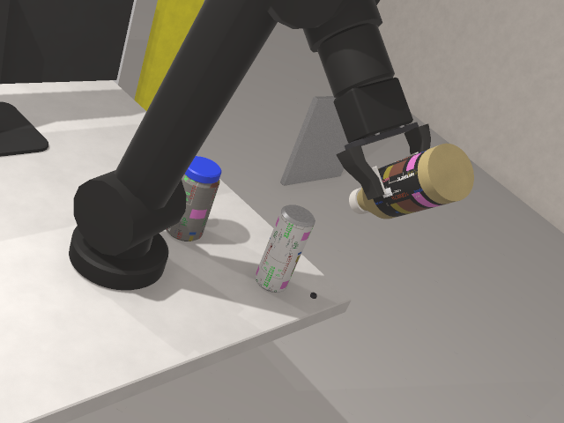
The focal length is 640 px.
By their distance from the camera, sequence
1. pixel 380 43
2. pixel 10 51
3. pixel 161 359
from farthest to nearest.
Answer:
pixel 10 51
pixel 161 359
pixel 380 43

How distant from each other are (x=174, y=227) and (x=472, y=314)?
2060mm

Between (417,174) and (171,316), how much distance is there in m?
0.414

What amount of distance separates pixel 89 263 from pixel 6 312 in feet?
0.406

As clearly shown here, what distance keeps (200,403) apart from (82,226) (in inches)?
44.98

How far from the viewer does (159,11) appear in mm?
2792

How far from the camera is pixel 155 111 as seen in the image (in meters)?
0.757

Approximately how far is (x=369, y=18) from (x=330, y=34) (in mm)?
42

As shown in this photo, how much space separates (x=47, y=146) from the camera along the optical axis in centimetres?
109.9

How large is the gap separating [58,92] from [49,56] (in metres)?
0.222

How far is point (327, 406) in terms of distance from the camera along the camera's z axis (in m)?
2.019

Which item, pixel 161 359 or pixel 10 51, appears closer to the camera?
pixel 161 359

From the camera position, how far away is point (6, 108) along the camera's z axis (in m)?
1.155

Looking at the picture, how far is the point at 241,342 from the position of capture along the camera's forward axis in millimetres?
871

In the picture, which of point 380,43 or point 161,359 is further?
point 161,359

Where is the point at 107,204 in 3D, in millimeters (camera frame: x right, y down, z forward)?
(-225, -10, 815)

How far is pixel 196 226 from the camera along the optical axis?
100.1 centimetres

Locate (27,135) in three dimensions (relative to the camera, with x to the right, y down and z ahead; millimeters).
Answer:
(-445, -133, 1104)

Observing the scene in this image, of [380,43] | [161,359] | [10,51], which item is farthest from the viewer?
[10,51]

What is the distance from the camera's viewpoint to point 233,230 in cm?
109.1

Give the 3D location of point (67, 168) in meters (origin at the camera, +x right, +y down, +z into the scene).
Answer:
(-0.365, -0.073, 1.077)

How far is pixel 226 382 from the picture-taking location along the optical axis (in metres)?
1.961
